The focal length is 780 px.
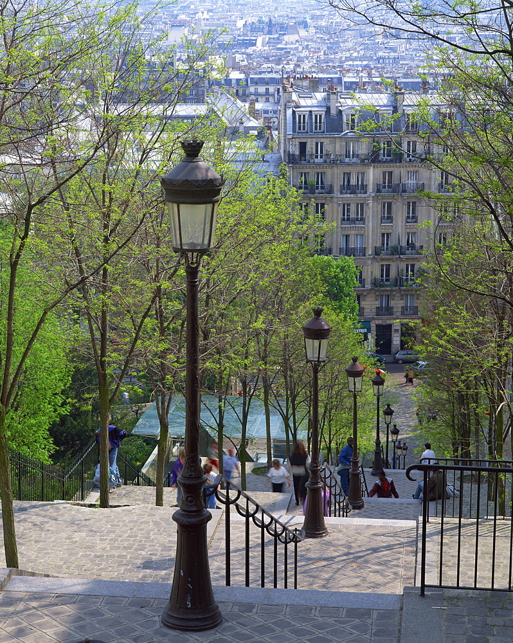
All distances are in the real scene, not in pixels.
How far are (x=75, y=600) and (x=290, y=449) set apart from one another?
2461 centimetres

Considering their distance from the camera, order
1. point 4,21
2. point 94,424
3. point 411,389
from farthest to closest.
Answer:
point 411,389
point 94,424
point 4,21

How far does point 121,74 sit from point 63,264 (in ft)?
11.4

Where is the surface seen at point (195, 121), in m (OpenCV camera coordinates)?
(-1.15, -3.79, 14.82)

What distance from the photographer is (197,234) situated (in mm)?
6199

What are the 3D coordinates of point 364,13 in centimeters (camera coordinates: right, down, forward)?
(110, -312, 795)

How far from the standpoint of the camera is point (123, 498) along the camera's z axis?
17.0 meters

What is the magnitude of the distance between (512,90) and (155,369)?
10734 millimetres

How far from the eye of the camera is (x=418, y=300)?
1745 inches

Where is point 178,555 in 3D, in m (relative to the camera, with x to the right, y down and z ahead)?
(-0.64, 1.93, 6.46)

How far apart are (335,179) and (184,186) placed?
50569 millimetres

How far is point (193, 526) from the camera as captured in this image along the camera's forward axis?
20.9 ft

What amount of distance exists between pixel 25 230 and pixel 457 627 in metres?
6.38

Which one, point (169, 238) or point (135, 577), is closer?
point (135, 577)

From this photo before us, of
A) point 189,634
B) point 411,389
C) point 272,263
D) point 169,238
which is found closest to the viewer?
point 189,634

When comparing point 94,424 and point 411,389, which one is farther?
point 411,389

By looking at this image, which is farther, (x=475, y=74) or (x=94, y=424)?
(x=94, y=424)

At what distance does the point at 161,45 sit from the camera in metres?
15.0

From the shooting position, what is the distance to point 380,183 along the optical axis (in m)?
56.0

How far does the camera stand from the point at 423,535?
678 centimetres

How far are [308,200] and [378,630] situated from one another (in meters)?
49.5

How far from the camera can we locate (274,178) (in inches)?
976

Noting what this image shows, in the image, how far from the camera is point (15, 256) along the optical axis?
9.84 meters
